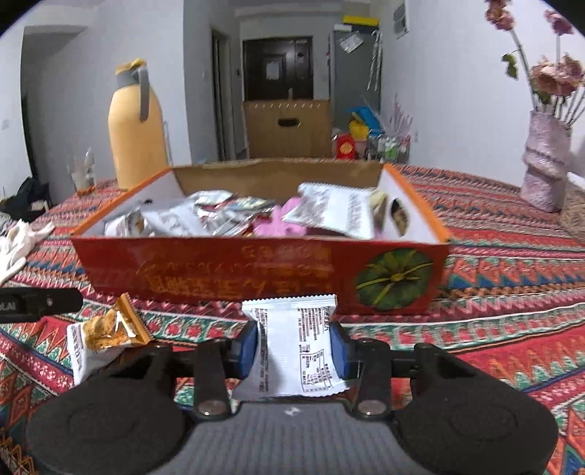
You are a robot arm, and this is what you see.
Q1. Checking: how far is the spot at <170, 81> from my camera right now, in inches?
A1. Approximately 82.1 inches.

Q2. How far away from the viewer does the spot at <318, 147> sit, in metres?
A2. Approximately 1.124 metres.

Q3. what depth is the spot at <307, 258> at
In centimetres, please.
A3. Approximately 17.9 centimetres.

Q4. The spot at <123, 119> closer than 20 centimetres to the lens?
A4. No.

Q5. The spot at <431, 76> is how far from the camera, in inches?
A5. Approximately 48.1 inches.

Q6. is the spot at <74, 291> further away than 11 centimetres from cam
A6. Yes.

